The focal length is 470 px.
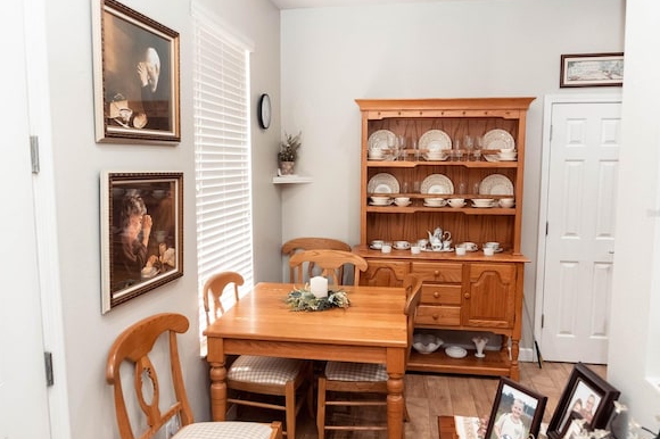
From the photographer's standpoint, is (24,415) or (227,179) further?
(227,179)

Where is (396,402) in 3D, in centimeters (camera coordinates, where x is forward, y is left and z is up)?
(227, -31, -86)

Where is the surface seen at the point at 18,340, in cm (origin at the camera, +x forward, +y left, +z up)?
(136, 90, -35)

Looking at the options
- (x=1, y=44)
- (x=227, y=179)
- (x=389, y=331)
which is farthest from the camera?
(x=227, y=179)

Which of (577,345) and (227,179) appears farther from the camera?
(577,345)

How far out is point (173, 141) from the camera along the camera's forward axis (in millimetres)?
2131

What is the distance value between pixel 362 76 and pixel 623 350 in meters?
3.06

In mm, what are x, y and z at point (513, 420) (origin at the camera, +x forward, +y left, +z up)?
(1425, -545, -595)

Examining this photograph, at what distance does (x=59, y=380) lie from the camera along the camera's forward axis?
150 cm

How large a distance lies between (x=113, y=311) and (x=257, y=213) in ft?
5.77

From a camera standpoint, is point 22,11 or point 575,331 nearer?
point 22,11

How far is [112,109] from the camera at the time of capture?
5.59ft

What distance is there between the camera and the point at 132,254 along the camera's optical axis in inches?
73.5

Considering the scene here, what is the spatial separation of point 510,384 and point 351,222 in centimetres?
264

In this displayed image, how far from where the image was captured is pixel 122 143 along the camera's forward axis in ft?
5.91

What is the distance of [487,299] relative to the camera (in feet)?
11.5

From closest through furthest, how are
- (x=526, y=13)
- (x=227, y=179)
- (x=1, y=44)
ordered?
1. (x=1, y=44)
2. (x=227, y=179)
3. (x=526, y=13)

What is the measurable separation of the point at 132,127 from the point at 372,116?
7.04ft

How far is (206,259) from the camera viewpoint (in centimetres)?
263

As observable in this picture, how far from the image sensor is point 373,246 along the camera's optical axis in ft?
12.5

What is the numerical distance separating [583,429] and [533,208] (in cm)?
290

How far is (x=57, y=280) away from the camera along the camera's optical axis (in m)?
1.47

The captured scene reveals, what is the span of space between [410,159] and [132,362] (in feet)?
8.58
